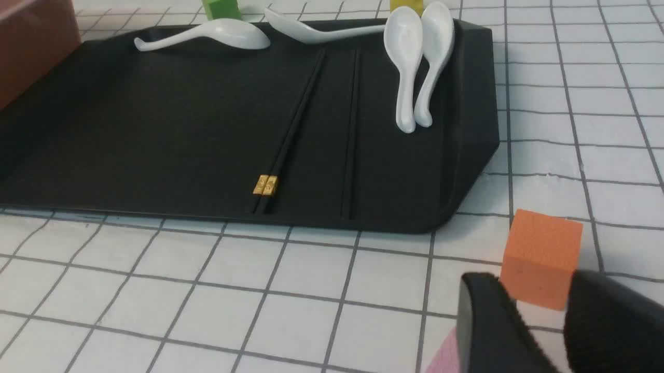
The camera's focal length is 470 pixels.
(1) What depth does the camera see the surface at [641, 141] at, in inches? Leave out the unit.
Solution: 13.2
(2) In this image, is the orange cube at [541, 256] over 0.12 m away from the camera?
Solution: yes
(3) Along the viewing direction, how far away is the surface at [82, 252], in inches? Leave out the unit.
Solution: 12.9
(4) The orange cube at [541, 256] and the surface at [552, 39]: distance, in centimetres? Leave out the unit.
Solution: 30.0
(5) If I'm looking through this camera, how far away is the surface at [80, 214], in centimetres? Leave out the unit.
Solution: 35.4
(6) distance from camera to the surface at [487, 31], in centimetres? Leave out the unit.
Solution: 42.1
